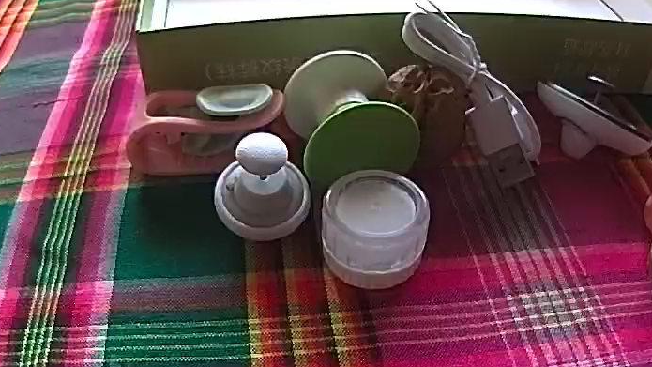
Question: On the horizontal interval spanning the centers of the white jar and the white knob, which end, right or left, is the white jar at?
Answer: Right.

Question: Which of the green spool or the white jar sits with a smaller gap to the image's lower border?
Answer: The white jar.

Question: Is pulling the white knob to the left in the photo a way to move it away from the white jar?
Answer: Yes.

